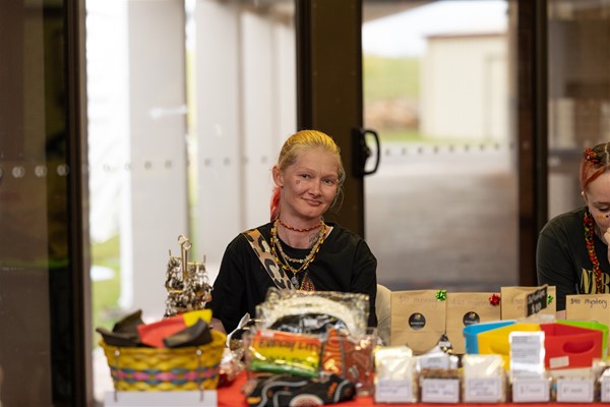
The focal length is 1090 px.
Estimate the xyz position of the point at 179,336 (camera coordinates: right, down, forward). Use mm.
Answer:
(-257, 271, 2234)

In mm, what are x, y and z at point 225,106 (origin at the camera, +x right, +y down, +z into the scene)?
(-366, -445, 5016)

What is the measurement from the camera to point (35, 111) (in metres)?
4.48

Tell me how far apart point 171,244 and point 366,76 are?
1.87 meters

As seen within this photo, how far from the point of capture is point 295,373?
7.57ft

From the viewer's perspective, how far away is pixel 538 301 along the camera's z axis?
2588mm

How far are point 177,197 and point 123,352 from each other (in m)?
2.71

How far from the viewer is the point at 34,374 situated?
180 inches

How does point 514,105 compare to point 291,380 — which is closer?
point 291,380

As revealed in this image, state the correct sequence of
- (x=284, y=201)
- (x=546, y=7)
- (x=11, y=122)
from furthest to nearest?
(x=546, y=7) → (x=11, y=122) → (x=284, y=201)

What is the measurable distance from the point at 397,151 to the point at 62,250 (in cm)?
263

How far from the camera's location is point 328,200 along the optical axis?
3.01 meters

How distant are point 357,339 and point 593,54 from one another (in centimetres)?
377

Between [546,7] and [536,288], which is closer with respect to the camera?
[536,288]

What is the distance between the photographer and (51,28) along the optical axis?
4.55 meters

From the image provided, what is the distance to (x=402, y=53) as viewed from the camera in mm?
6719

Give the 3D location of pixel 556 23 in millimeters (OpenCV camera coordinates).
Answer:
(1287, -918, 5594)

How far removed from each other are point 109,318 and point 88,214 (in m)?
0.47

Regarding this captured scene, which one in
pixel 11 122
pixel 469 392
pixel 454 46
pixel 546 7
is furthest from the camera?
pixel 454 46

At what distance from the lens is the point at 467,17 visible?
7055mm

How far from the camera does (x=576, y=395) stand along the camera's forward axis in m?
2.26

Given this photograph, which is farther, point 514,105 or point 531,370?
point 514,105

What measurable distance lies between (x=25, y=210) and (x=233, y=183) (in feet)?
3.31
